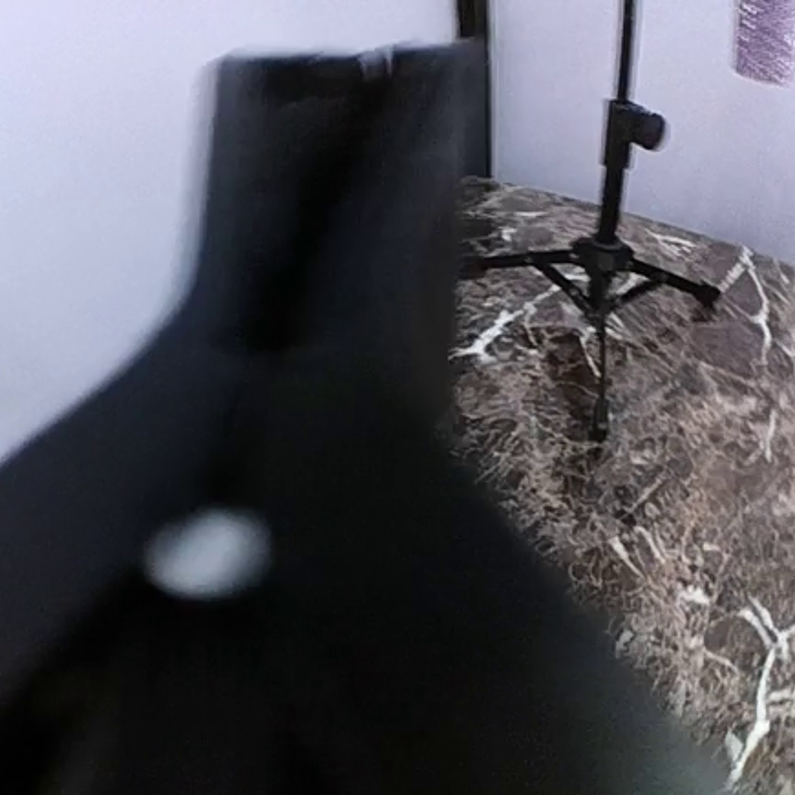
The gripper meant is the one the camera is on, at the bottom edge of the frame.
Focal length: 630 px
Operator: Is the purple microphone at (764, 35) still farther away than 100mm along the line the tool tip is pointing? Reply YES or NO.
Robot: YES
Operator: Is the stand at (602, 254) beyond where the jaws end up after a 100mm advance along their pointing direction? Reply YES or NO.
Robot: YES
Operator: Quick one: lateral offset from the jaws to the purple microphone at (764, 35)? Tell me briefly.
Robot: About 234mm to the right.
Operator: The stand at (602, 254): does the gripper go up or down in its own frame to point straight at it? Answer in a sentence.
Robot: Move the gripper up.
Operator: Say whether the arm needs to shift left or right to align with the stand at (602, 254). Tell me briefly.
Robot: The stand at (602, 254)? right.
